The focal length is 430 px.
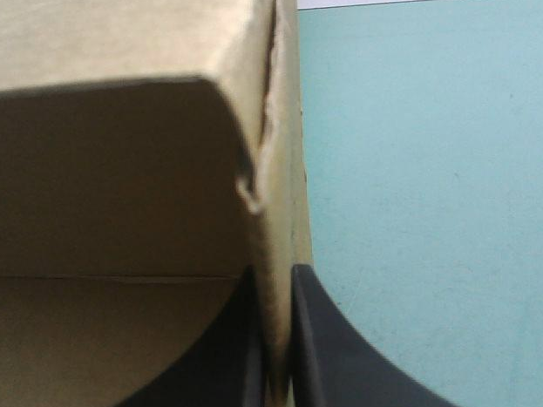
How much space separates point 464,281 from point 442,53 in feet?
0.670

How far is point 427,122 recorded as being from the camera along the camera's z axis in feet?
1.015

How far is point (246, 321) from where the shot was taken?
90mm

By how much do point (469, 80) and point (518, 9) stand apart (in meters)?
0.112

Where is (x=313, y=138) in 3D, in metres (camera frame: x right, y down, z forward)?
(0.031, -0.048, 0.313)

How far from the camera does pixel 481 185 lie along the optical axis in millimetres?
274

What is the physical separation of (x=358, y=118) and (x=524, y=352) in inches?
7.14

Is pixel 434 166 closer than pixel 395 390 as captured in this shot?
No

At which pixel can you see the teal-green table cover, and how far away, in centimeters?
(411, 169), 28.7 centimeters

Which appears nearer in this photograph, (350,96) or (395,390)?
(395,390)

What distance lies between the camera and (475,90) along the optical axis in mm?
323

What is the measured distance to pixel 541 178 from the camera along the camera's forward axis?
272 mm

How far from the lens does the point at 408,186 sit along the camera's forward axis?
10.97 inches

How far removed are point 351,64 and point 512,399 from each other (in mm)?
261

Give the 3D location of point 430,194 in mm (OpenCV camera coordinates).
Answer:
(100, -6, 273)

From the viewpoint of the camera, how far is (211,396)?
2.53 inches

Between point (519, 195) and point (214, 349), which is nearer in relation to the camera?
point (214, 349)

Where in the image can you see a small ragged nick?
(250,200)

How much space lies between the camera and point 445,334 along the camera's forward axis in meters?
0.225
